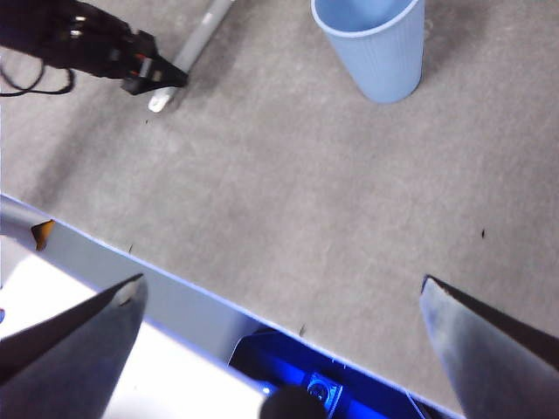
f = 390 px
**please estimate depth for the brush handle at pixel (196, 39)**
Roughly 48.9 centimeters.

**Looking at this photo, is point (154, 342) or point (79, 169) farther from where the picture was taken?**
Point (79, 169) is the more distant one.

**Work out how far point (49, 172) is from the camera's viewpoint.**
I'd say 53.7 centimeters.

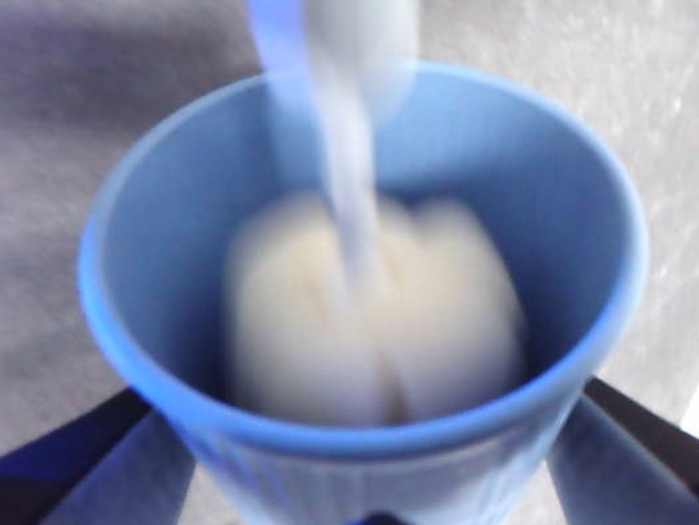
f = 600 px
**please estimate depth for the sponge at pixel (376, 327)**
Roughly 10.9 centimeters.

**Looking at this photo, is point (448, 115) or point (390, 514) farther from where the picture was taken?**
Point (448, 115) is the more distant one.

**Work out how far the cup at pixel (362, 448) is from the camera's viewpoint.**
I'd say 6.1 centimeters.

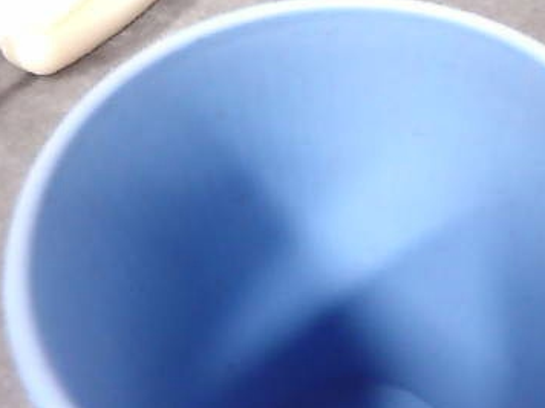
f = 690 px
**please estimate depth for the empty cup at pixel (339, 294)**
Roughly 14.9 centimeters.

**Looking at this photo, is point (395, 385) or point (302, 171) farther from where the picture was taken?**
Point (395, 385) is the more distant one.

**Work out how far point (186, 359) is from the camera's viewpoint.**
I'd say 12.9 centimeters.

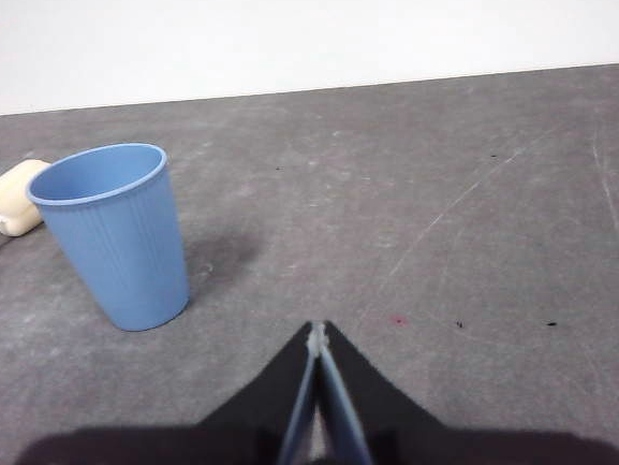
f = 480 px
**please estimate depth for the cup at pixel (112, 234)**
Roughly 25.3 centimeters.

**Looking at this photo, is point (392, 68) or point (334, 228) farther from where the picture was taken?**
Point (392, 68) is the more distant one.

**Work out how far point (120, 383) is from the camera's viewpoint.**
I'd say 28.9 centimeters.

